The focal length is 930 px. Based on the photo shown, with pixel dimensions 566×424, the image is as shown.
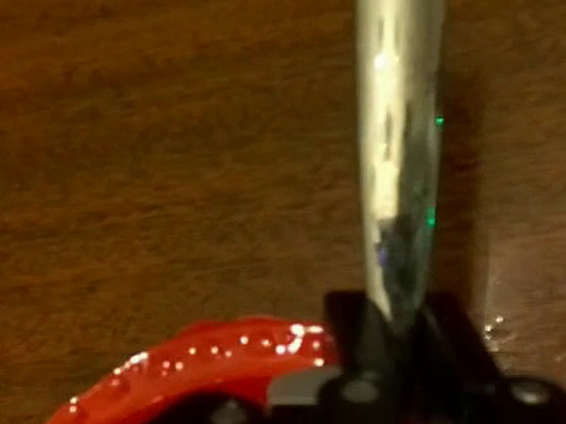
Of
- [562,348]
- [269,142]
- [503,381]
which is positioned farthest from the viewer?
[269,142]

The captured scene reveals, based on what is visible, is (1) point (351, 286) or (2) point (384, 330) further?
(1) point (351, 286)

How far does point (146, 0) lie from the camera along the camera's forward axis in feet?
0.86

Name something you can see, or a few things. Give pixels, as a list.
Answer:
- red bowl (150, 376)
- spoon (400, 25)

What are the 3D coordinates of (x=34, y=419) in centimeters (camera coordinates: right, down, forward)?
(-6.6, 5.5, 24.1)

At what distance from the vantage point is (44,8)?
27.1 centimetres

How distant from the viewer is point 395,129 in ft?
0.47

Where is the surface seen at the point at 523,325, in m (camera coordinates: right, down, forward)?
(0.055, 0.027, 0.218)

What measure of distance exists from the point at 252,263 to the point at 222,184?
0.02 metres

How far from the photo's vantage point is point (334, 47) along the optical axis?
0.807 ft

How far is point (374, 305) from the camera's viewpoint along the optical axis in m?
0.16

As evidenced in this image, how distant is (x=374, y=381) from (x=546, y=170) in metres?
0.11

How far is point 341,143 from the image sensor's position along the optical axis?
9.42 inches

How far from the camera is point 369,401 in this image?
0.410 ft

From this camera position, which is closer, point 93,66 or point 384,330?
point 384,330

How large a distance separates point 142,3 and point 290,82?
0.05m

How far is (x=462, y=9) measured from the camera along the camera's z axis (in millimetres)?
240

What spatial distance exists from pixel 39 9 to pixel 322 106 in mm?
92
